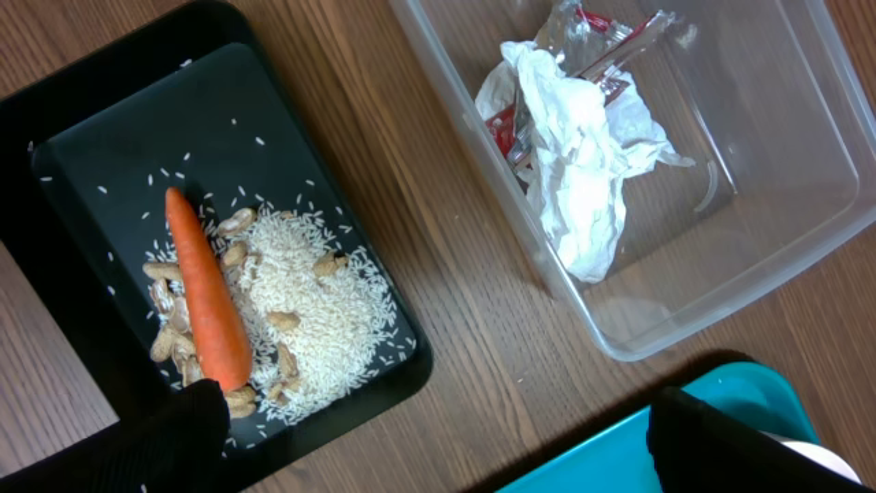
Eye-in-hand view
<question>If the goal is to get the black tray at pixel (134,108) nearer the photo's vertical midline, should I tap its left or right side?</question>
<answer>left</answer>
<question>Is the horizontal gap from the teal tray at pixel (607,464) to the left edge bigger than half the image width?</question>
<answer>yes</answer>
